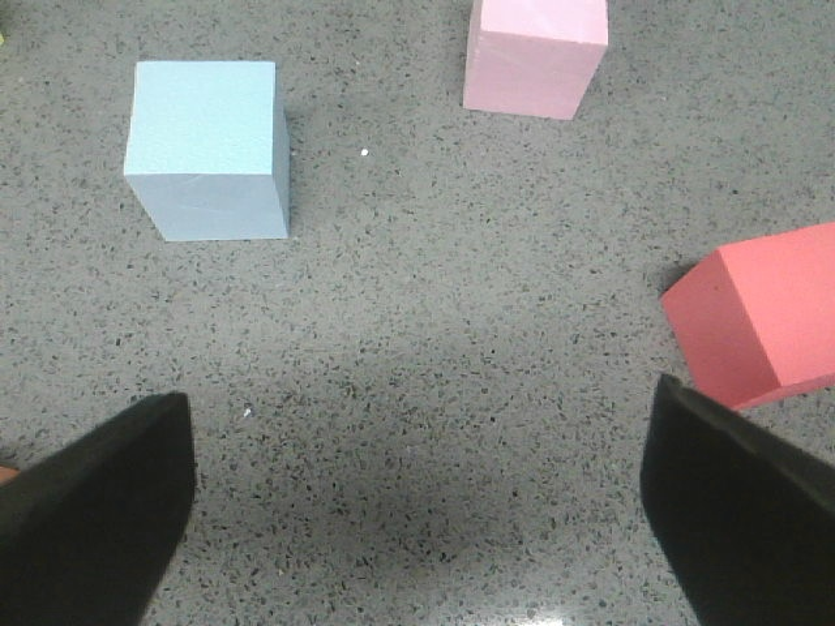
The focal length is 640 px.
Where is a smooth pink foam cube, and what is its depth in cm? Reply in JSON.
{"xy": [535, 51], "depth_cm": 31.6}
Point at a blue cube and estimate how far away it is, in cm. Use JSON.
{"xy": [206, 159], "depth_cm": 26.8}
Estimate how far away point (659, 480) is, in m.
0.094
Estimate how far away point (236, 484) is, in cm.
27.6
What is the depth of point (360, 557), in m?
0.268
